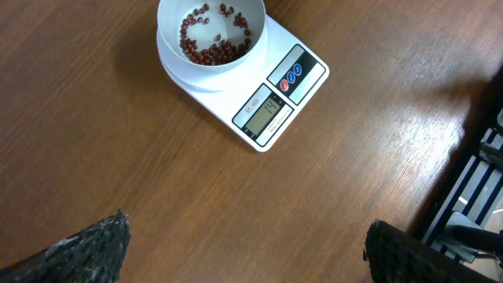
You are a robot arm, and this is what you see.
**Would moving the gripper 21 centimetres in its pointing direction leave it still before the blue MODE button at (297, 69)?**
yes

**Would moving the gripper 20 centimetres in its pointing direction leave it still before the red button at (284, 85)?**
yes

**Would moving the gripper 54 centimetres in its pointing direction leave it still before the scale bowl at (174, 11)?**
no

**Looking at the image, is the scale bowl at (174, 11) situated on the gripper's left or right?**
left

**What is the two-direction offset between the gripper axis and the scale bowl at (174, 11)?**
left 9.3 centimetres; up 7.9 centimetres

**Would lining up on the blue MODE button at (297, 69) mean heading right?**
yes

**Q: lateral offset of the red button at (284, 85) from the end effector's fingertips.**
right 4.3 centimetres

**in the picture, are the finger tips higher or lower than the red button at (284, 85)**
lower

